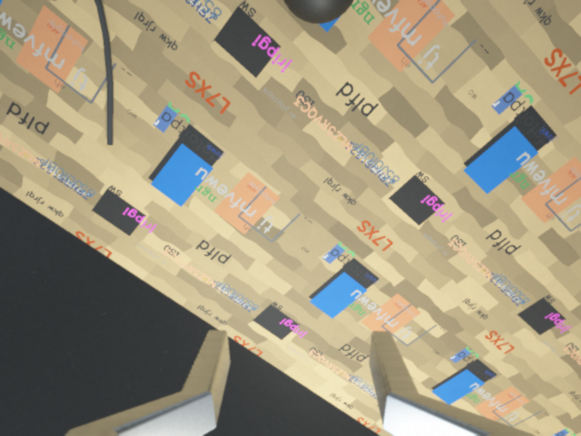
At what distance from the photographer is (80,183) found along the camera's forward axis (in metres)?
0.434

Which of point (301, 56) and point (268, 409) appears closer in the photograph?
point (301, 56)

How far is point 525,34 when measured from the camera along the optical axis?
0.350 metres

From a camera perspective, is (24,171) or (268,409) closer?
(24,171)

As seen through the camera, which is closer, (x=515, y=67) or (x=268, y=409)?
(x=515, y=67)

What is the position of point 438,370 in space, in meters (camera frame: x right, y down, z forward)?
(0.205, 0.211, 0.543)

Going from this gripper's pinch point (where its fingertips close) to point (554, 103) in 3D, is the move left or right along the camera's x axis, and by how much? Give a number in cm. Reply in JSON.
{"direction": "right", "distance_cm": 25.2}

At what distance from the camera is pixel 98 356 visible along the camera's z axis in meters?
1.638

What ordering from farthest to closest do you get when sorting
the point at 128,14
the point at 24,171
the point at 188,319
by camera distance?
1. the point at 188,319
2. the point at 24,171
3. the point at 128,14

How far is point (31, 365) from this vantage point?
1.678 metres

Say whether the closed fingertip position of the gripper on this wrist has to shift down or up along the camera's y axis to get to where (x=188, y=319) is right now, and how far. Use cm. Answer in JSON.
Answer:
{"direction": "down", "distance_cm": 36.1}

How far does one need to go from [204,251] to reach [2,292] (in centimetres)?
146.3

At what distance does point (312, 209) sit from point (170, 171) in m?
0.161

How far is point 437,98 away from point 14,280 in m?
1.649

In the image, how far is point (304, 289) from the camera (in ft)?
1.602

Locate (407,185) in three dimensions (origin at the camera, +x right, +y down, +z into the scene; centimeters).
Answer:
(12.6, -3.5, 42.1)

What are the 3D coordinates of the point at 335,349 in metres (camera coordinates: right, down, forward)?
(0.061, 0.179, 0.532)

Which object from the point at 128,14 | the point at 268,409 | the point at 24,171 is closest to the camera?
the point at 128,14

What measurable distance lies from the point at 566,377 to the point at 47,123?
28.37 inches

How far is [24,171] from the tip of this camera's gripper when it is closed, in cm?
44.8

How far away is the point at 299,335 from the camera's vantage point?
52.4 cm

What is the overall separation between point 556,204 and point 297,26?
331mm

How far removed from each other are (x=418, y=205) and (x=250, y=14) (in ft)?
0.846

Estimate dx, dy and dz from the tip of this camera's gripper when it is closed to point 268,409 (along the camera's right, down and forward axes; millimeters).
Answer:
(-102, 820, 1642)

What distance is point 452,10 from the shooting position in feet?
1.129

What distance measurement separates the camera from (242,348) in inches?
62.38

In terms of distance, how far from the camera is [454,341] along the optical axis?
0.518 m
